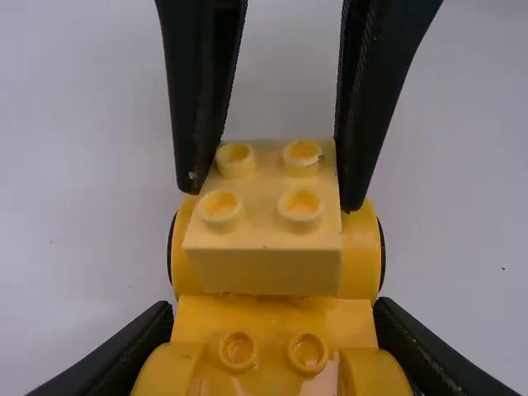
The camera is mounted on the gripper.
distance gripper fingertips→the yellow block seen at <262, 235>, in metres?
0.040 m
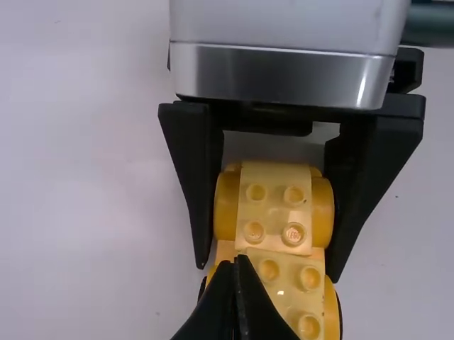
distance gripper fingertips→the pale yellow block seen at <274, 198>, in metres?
0.038 m
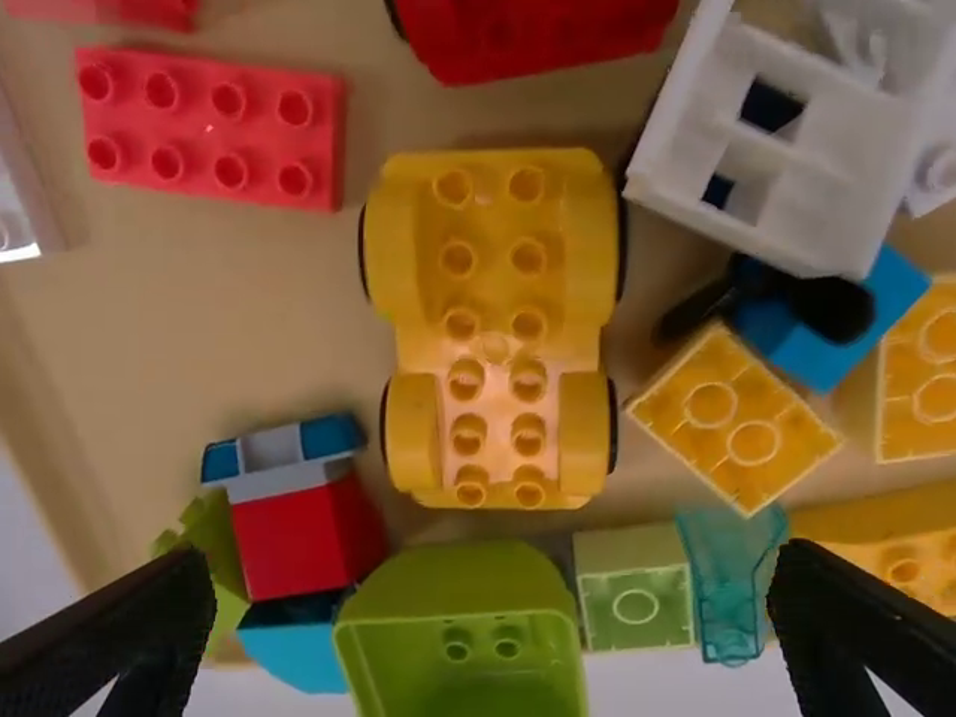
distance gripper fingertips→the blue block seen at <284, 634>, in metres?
0.113 m
